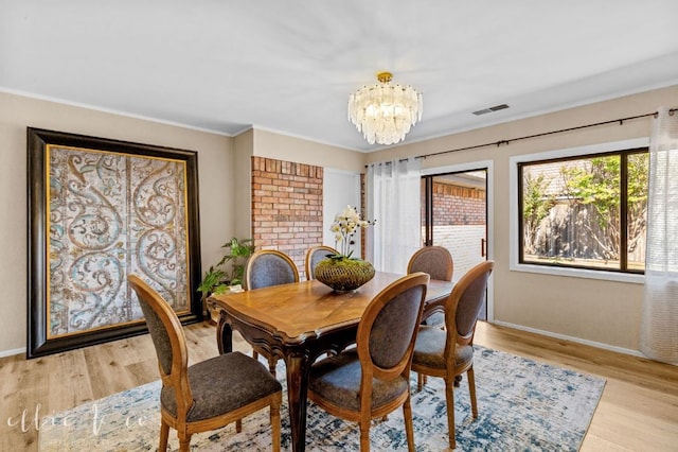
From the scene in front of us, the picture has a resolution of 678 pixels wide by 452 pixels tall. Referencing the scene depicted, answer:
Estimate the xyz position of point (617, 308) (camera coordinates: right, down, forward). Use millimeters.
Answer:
(2633, 777, 3014)

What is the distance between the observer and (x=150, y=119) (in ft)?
11.9

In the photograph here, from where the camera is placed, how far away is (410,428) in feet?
5.25

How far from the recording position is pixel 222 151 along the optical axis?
14.0 ft

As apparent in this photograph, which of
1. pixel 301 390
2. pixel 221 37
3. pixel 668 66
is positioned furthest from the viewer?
pixel 668 66

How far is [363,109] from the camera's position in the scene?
2387 millimetres

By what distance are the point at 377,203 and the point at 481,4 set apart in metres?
3.35

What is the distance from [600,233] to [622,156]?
76 centimetres

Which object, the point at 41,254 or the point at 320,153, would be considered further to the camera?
the point at 320,153

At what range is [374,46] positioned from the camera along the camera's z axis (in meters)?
2.14

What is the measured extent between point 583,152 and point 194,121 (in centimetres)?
423

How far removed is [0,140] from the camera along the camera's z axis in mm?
2859

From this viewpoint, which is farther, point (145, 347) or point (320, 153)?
point (320, 153)

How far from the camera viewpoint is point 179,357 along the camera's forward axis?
1.32 metres

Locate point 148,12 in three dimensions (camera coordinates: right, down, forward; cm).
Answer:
(-108, -122, 182)

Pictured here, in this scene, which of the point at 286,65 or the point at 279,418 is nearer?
the point at 279,418

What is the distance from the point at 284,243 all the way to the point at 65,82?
8.71 feet

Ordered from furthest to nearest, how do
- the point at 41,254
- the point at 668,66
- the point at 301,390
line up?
the point at 41,254, the point at 668,66, the point at 301,390

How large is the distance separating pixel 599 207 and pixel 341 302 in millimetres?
2986

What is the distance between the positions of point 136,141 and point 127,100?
0.55 meters

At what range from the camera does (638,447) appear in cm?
177

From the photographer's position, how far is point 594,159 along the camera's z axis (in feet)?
10.6

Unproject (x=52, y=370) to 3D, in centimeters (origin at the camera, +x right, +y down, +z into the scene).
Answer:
(-239, 121, 265)
